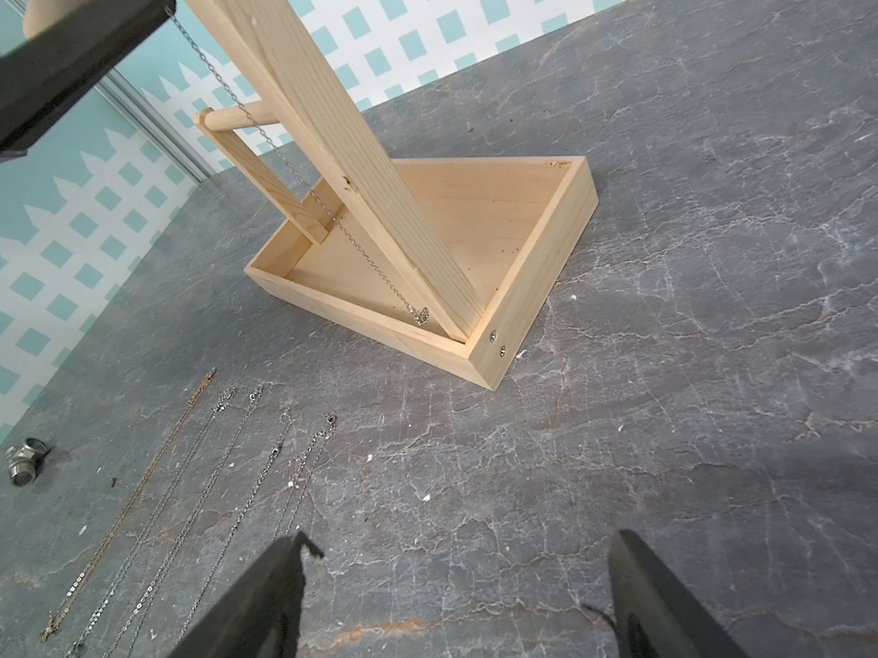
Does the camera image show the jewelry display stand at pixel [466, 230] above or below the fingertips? above
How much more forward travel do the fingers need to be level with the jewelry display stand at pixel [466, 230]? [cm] 29.3
